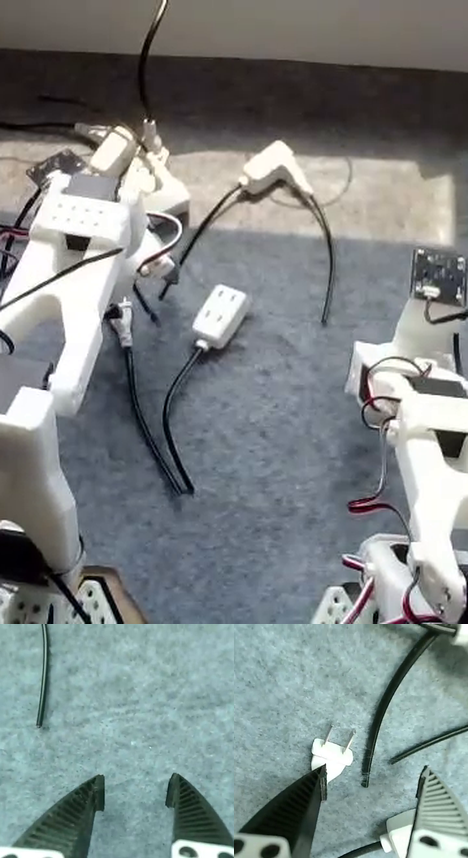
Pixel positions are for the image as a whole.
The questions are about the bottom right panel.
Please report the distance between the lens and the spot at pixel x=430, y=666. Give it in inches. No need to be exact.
Approx. 4 inches
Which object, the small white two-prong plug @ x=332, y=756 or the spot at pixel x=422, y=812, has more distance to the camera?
The small white two-prong plug @ x=332, y=756
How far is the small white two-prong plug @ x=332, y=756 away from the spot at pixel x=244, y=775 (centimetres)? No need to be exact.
Approx. 6 centimetres
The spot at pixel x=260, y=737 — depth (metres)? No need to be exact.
Approx. 0.13 metres
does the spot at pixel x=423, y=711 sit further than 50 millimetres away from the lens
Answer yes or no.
Yes
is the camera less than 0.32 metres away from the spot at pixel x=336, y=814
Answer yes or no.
Yes
